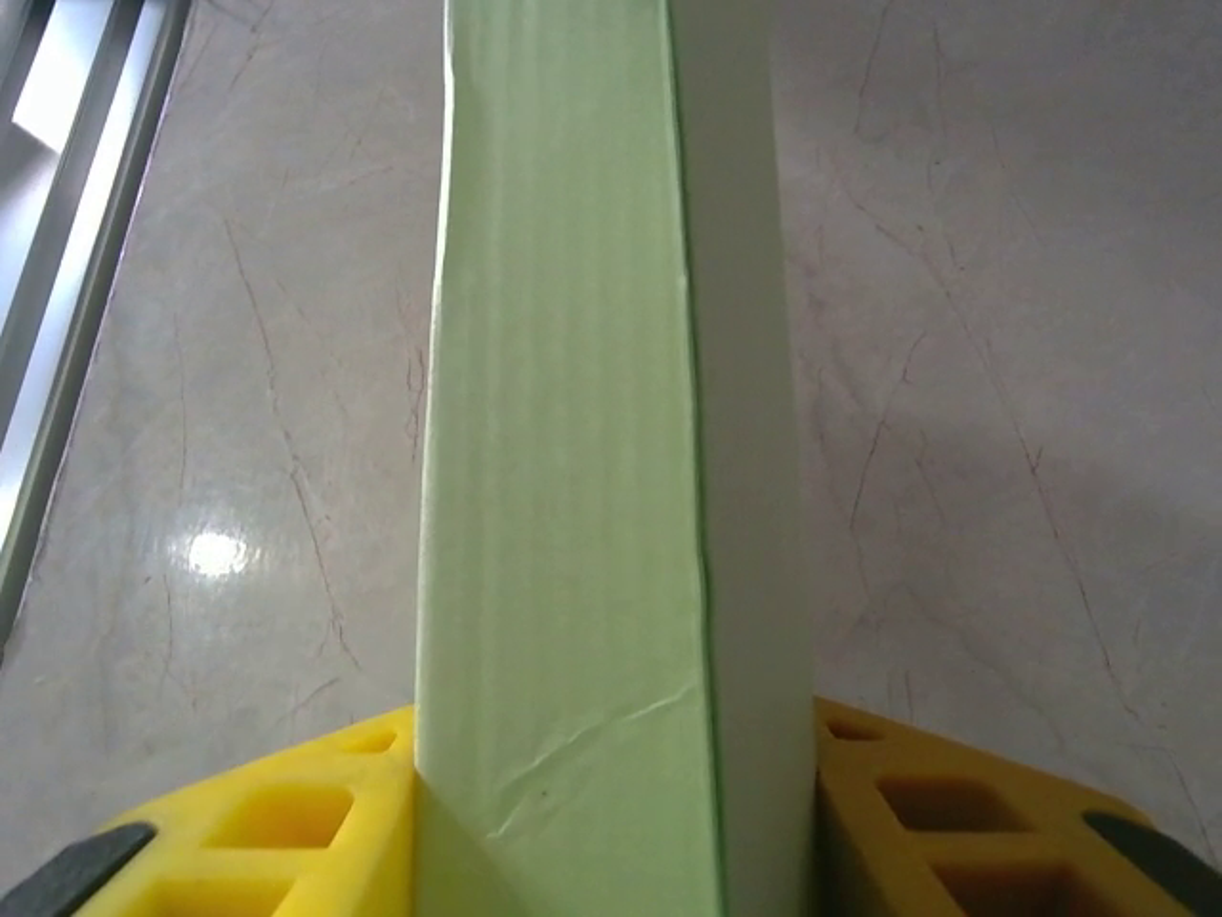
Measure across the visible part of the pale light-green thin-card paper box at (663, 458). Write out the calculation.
True size ≈ 4.0 cm
Opposite edges: (426, 458), (795, 458)
Size in the image = 795 - 426 = 369 px
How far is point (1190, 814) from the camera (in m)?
0.16
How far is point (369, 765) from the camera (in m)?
0.07
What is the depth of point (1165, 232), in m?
0.21
